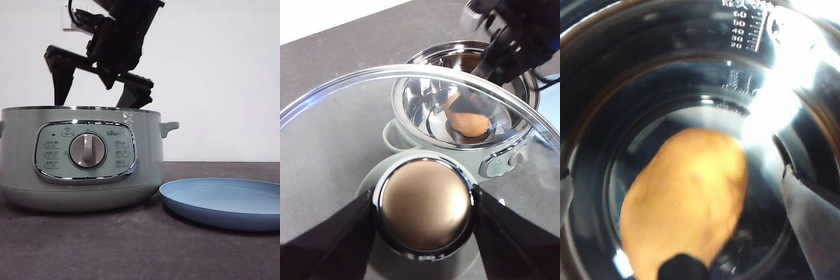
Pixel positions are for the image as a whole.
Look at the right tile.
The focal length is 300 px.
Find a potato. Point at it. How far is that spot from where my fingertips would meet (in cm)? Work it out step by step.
Where the fingertips would meet: at (677, 176), depth: about 13.4 cm
Potato: at (686, 193), depth: about 14.5 cm
Forward = object depth - fingertip depth = 14.5 - 13.4 = 1.1 cm
Right of the fingertips: about 0.4 cm
Down from the fingertips: about 1.0 cm
Distance = sqrt(forward^2 + right^2 + down^2) = sqrt(1.1^2 + 0.4^2 + 1.0^2) = 1.5 cm
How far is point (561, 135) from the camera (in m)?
0.186
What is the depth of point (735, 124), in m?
0.212
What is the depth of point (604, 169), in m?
0.212
